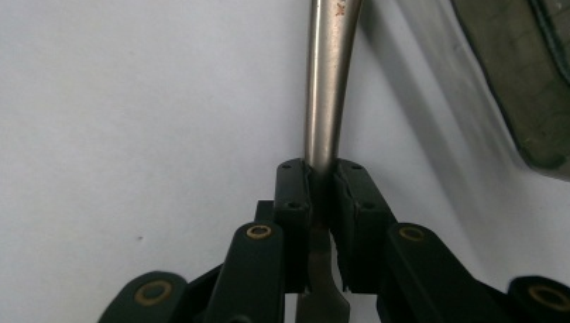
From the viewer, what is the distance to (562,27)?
0.241 feet

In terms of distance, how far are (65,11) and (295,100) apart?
0.09 meters

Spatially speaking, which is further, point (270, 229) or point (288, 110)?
point (288, 110)

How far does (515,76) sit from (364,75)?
45 millimetres

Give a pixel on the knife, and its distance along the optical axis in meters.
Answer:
[328, 90], 0.082 meters

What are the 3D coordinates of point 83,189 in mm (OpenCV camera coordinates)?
(-75, 11, 115)

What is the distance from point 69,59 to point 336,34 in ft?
0.31

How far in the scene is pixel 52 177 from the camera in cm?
11.4

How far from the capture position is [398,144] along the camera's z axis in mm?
110

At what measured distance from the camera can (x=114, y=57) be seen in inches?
4.21

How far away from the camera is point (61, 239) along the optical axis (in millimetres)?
118

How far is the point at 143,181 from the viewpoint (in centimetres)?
11.4

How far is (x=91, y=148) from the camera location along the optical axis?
11.2 cm

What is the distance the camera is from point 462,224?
0.377 feet

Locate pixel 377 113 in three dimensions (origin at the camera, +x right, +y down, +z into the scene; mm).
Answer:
(33, -17, 109)

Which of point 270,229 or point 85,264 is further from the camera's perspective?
point 85,264

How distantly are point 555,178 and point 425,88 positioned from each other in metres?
0.06

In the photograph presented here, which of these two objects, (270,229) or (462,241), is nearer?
(270,229)
